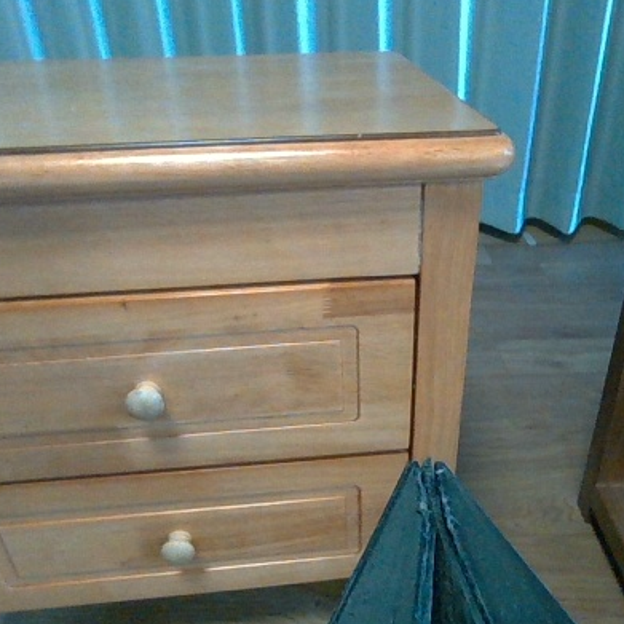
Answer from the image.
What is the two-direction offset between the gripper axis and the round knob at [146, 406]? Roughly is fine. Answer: 15 centimeters left; 18 centimeters down
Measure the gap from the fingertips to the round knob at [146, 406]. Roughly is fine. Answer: 35 centimeters
